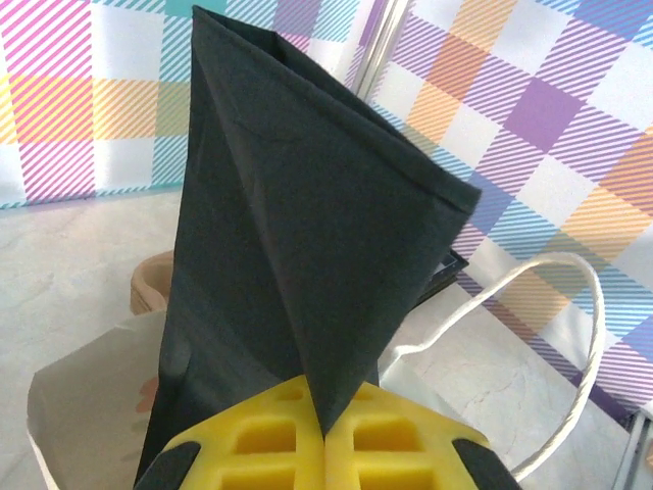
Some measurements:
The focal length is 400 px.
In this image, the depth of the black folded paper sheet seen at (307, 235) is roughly 63 mm.
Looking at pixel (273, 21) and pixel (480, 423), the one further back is pixel (273, 21).
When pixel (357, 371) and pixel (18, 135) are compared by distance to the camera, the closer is pixel (357, 371).
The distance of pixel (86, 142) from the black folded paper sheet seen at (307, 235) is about 605 mm.
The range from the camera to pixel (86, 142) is 553 mm.
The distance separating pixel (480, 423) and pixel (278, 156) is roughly 545 mm.
